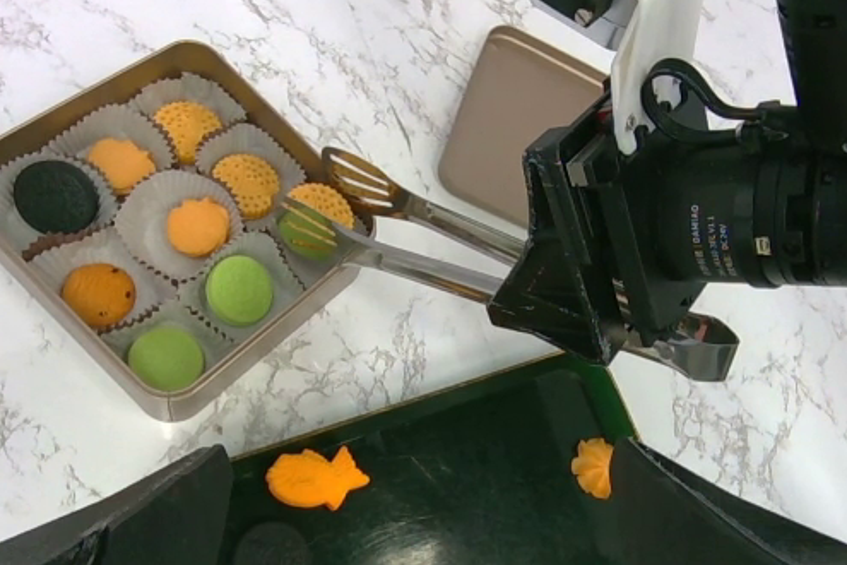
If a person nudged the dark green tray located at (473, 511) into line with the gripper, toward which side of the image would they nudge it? left
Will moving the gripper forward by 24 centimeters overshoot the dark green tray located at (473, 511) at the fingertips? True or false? true
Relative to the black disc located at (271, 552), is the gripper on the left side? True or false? false
